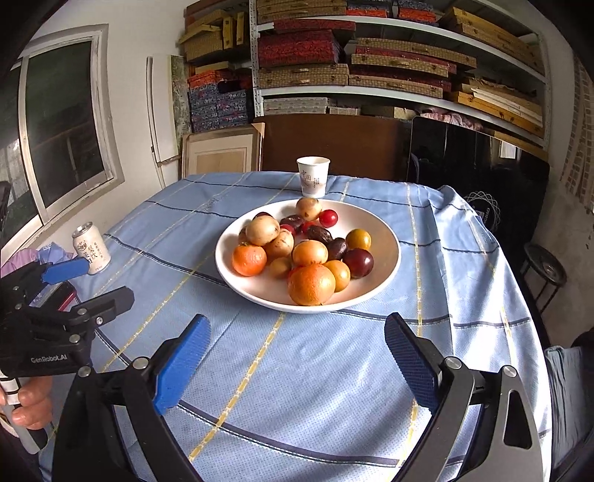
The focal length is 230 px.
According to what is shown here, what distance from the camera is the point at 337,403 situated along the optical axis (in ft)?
0.560

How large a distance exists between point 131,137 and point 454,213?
1671mm

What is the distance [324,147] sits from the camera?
3.980 ft

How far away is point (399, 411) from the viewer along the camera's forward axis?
151mm

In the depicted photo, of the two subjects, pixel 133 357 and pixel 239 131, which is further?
pixel 239 131

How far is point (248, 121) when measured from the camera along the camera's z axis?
1.325m

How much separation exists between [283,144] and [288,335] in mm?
1279

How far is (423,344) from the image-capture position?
7.9 centimetres

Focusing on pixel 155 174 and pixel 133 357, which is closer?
pixel 133 357

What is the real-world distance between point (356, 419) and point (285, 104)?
1471 mm

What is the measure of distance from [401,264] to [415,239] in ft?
0.271

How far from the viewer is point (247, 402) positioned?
0.570ft

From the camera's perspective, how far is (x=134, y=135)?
41.12 inches

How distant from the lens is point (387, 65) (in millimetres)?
824

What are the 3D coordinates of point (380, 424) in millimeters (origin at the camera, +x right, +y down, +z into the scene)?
(71, 149, 147)

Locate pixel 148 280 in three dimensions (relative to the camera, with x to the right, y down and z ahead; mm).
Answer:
(-238, 43, 304)

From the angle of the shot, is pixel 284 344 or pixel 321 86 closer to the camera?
pixel 284 344
